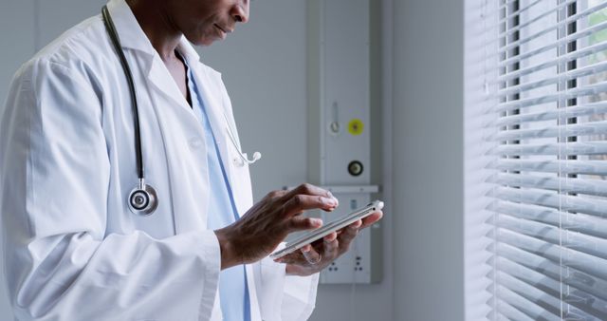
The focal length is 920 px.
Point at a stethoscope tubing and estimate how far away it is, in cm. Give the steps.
Position in the image: (132, 87)
Endpoints: (105, 6), (143, 179)
Apparent size = √((143 - 105)² + (179 - 6)²) = 177 px
True size ≈ 29.8 cm
Distance = focal length × true size / apparent size = 920 × 29.8 / 177 = 154.9 cm
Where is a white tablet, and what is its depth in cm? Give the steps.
Position in the image: (328, 229)
Endpoints: (269, 256), (382, 202)
Apparent size = √((382 - 269)² + (256 - 202)²) = 125 px
True size ≈ 20.0 cm
Distance = focal length × true size / apparent size = 920 × 20.0 / 125 = 147.2 cm
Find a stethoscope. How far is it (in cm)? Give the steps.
Position in the image: (143, 190)
Endpoints: (103, 6), (156, 207)
Apparent size = √((156 - 103)² + (207 - 6)²) = 208 px
True size ≈ 33.1 cm
Distance = focal length × true size / apparent size = 920 × 33.1 / 208 = 146.4 cm
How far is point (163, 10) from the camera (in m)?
1.599
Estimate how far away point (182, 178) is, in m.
1.515
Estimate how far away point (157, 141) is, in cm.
151.3
